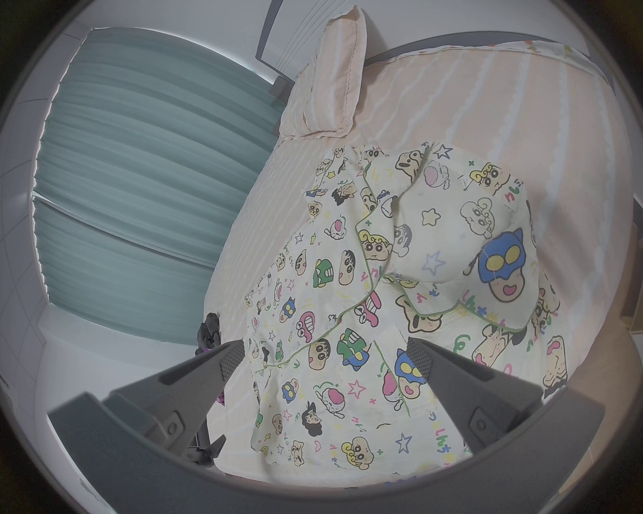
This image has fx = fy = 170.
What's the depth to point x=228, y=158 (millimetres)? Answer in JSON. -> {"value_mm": 1196}
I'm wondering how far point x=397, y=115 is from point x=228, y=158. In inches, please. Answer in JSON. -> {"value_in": 55.3}
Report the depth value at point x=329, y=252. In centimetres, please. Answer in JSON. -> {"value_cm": 28.9}
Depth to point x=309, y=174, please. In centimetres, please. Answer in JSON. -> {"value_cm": 45.5}
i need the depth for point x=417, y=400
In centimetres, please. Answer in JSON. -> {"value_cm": 12.2}
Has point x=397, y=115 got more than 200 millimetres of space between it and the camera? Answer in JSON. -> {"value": true}
